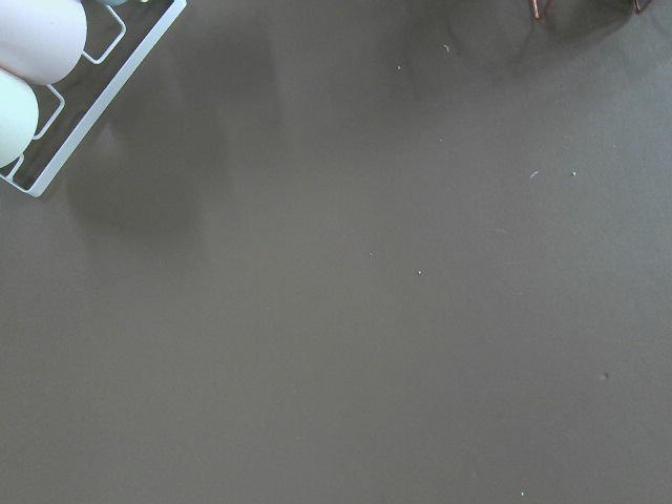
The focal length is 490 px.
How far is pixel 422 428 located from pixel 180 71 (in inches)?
14.51

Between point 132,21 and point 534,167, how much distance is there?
38.3 cm

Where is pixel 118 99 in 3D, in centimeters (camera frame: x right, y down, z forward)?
(-19.6, -14.0, 43.8)

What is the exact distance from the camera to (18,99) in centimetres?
33.8

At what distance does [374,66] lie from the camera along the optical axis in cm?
43.1

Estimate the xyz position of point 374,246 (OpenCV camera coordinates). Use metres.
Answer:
(0.031, -0.007, 0.401)

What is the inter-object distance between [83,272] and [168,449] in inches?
6.39

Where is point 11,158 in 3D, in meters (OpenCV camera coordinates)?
(-0.231, -0.069, 0.346)

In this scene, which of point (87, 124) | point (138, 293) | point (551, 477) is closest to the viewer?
point (551, 477)

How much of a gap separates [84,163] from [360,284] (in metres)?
0.264

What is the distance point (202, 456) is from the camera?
37.7cm

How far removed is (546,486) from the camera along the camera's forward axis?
36.0cm

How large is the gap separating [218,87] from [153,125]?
0.218 feet

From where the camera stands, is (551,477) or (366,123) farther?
(366,123)

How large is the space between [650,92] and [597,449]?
0.975ft

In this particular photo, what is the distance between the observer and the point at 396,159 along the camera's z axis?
0.414 m

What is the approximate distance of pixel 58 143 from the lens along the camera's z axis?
432mm

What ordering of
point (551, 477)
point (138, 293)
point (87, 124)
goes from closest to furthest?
1. point (551, 477)
2. point (138, 293)
3. point (87, 124)

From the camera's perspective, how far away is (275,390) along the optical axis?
0.383 m

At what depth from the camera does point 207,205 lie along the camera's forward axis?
41.5 cm

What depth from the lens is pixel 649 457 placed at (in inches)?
14.17

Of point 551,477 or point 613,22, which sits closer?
point 551,477

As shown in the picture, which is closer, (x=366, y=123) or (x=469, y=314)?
(x=469, y=314)
